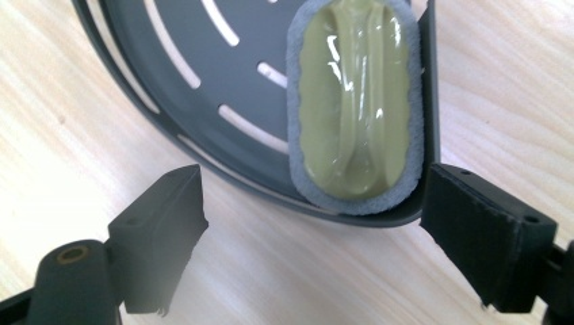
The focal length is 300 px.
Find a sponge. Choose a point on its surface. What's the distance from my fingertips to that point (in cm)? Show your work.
Where the fingertips would meet: pixel (309, 179), depth ~ 11.2 cm
Sponge: pixel (358, 186), depth ~ 15.6 cm
Forward = object depth - fingertip depth = 15.6 - 11.2 = 4.4 cm
Right of the fingertips ~ 2.9 cm
Down from the fingertips ~ 0.6 cm
Distance = sqrt(forward**2 + right**2 + down**2) = sqrt(4.4**2 + 2.9**2 + 0.6**2) = 5.3 cm
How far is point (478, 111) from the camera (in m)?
0.191
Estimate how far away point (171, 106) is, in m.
0.211
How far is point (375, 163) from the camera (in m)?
0.148
